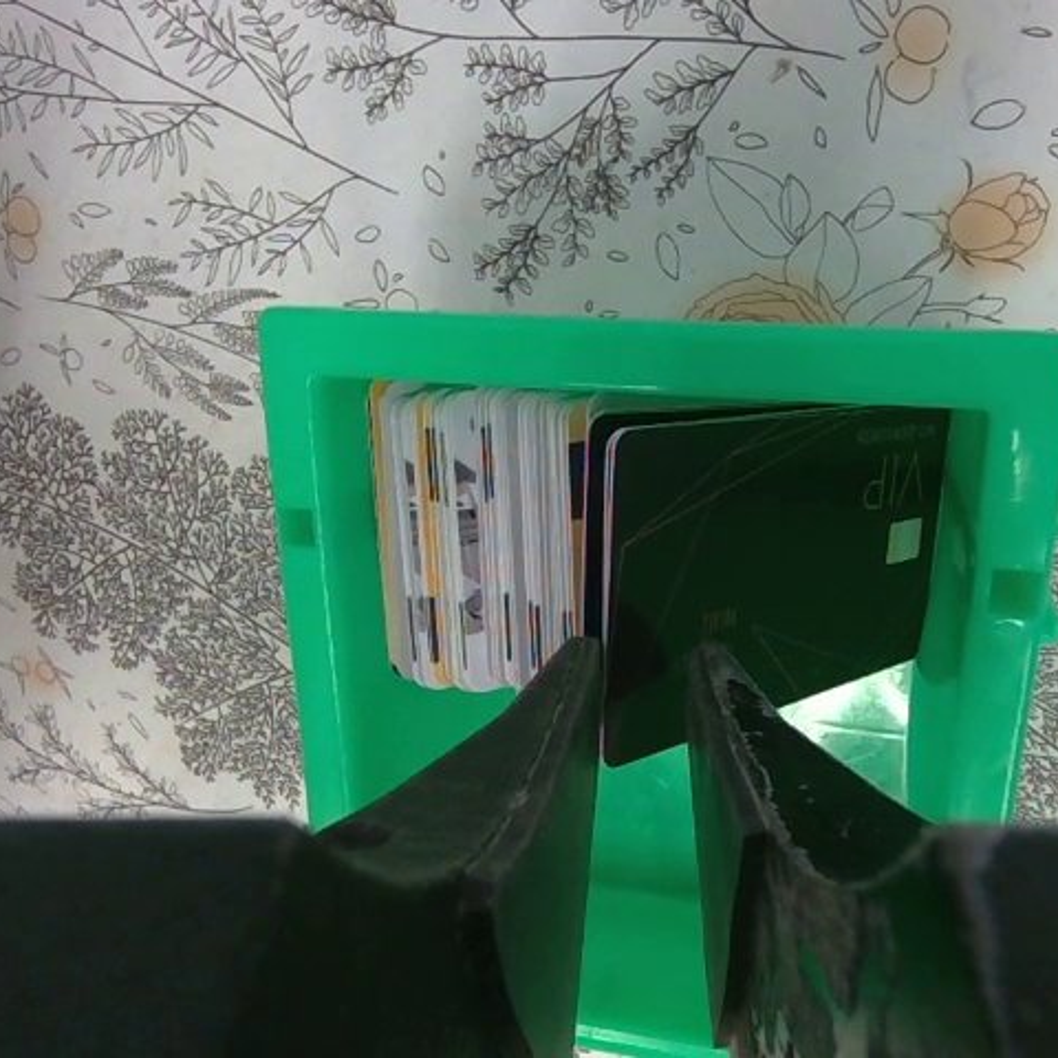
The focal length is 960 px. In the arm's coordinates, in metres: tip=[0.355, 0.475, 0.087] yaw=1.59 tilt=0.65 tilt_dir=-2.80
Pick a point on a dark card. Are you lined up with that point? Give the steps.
Dark card: pixel (772, 508)
Spot straight below the gripper: (646, 652)
Offset right in the picture: about 0.017 m
Offset up in the picture: about 0.021 m
Picture right, in the arm's axes = (cos(yaw), sin(yaw)) = (cos(1.59), sin(1.59)) = (-0.019, 1.000)
Picture up, in the arm's axes = (-sin(yaw), cos(yaw)) = (-1.000, -0.019)
Move = offset right * picture right + offset up * picture up = 0.017 * (-0.019, 1.000) + 0.021 * (-1.000, -0.019) = (-0.021, 0.017) m
Goal = tip + move = (0.355, 0.475) + (-0.021, 0.017) = (0.334, 0.492) m
Length of the move = sqrt((-0.021)^2 + 0.017^2) = 0.027 m
Lined up (within 0.02 m)? 0.027 >= 0.02, so no
